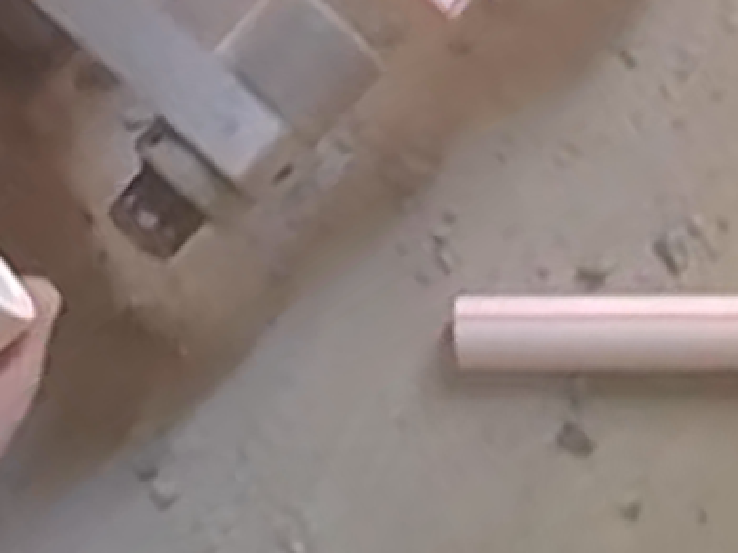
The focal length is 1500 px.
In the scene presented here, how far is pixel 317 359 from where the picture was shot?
43.4 cm

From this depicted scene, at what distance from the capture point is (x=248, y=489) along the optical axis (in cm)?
43.1

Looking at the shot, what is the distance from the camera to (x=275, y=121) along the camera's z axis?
0.354 metres

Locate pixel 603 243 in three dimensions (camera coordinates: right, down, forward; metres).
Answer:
(0.068, -0.010, 0.430)

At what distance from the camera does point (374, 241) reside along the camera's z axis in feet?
1.449

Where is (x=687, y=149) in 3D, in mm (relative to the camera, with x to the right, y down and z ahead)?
(94, -37, 432)

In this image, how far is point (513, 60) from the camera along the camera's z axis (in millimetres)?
450

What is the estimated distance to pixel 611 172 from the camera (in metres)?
0.434

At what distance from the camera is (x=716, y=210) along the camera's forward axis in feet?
1.406

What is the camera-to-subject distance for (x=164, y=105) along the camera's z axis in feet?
1.165

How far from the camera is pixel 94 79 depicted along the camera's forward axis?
0.458 meters

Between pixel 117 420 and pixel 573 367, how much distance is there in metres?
0.130

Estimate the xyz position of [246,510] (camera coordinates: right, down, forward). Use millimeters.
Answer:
(-33, 65, 430)
